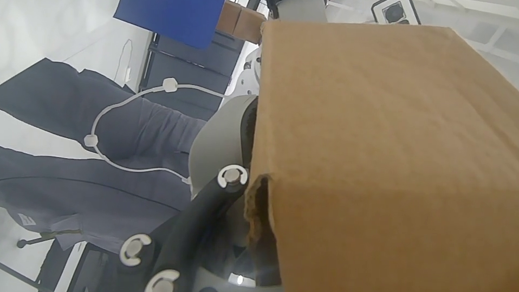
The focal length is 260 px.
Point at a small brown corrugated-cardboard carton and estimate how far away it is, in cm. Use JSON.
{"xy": [239, 20], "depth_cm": 74.3}
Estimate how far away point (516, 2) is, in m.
3.858
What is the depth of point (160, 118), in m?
0.801
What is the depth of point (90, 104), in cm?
69.3
